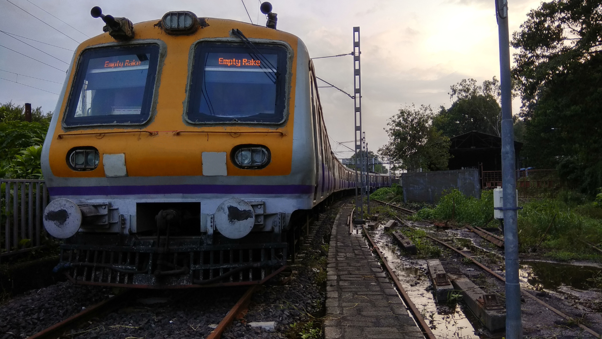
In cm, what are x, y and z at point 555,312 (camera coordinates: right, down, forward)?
(250, 141, 419)

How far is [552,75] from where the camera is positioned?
49.6 ft

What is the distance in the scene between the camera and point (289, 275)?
211 inches

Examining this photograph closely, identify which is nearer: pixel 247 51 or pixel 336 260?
pixel 247 51

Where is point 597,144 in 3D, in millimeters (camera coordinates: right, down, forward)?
(10653, -887, 15281)

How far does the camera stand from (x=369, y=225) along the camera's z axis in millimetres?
12258

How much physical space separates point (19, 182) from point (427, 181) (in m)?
15.7

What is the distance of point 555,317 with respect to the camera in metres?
4.08

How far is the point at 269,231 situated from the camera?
4.11m

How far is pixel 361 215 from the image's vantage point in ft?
44.1

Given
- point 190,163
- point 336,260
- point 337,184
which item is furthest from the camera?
point 337,184

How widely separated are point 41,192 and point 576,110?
16191mm

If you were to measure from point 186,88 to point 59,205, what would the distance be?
63.5 inches

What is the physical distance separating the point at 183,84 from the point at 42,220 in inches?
124

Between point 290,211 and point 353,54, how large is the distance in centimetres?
1033

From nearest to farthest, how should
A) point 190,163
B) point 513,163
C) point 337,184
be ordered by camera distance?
point 513,163 → point 190,163 → point 337,184

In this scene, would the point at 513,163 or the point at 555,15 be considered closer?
the point at 513,163

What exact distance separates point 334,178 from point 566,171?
16186 millimetres

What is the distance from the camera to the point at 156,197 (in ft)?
13.6

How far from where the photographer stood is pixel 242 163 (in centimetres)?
404

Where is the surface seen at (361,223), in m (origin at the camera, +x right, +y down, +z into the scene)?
(1.84, 1.64, 12.85)

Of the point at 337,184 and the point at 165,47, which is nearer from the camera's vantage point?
the point at 165,47

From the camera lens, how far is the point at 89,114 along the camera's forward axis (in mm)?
4461
